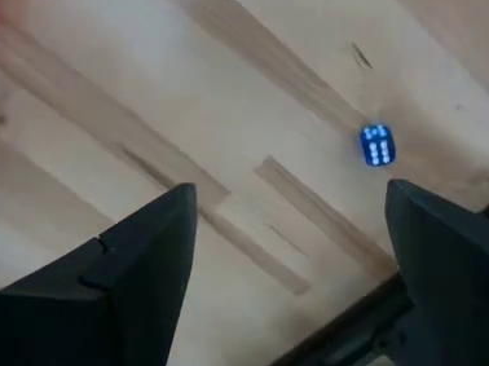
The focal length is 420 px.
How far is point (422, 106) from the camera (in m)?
0.19
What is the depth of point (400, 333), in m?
0.21
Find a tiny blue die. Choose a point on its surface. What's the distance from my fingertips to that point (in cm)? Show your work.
Where the fingertips would meet: at (300, 205), depth ≈ 10.9 cm
Tiny blue die: at (377, 145), depth ≈ 18.9 cm
Forward = object depth − fingertip depth = 18.9 − 10.9 = 8.0 cm
Right of the fingertips ≈ 4.2 cm
Down from the fingertips ≈ -1.3 cm
Straight-line distance = √(forward² + right² + down²) = √(8.0² + 4.2² + (-1.3)²) = 9.1 cm
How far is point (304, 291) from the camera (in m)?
0.23
